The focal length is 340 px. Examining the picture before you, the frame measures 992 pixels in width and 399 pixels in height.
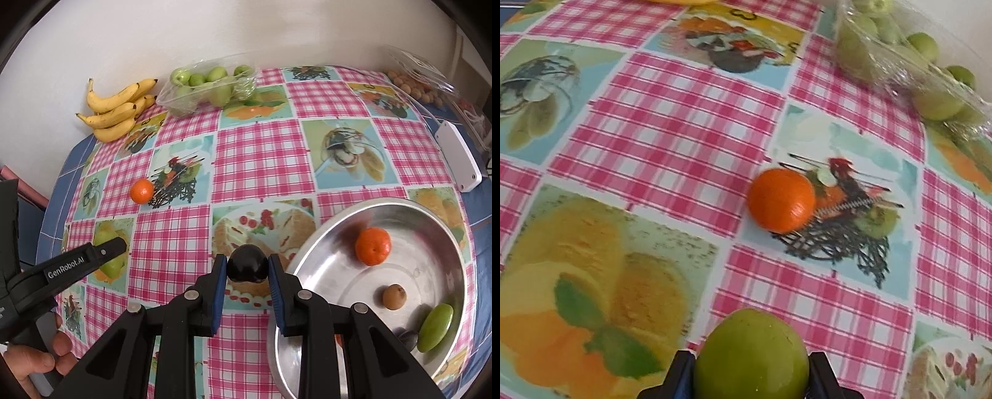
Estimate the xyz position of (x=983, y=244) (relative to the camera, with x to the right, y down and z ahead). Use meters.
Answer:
(0.200, 0.028, 0.234)

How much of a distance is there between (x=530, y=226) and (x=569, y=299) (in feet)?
0.166

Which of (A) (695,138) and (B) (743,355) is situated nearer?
(B) (743,355)

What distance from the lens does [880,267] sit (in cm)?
20.0

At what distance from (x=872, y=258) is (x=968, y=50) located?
0.313 meters

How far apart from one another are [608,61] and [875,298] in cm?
25.3

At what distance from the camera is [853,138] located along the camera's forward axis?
244mm

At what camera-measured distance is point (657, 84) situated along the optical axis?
23.0 cm

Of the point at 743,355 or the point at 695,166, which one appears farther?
the point at 695,166

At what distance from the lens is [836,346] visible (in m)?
0.169

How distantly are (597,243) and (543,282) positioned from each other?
38 millimetres

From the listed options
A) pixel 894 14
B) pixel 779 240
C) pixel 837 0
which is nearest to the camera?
pixel 779 240

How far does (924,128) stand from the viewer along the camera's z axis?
27.8 cm

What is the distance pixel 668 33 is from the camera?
0.862ft

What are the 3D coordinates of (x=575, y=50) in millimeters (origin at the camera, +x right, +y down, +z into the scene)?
(-137, -131, 235)

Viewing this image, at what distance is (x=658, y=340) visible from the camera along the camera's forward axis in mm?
152

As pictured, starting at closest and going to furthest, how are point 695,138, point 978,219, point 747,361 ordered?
point 747,361 < point 695,138 < point 978,219

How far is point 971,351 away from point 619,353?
230 mm

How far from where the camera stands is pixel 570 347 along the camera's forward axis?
140 millimetres

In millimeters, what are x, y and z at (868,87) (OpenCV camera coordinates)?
(110, -107, 287)

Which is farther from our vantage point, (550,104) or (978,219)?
(978,219)

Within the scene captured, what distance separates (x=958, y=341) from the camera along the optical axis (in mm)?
186

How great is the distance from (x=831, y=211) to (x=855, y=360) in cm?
9.3
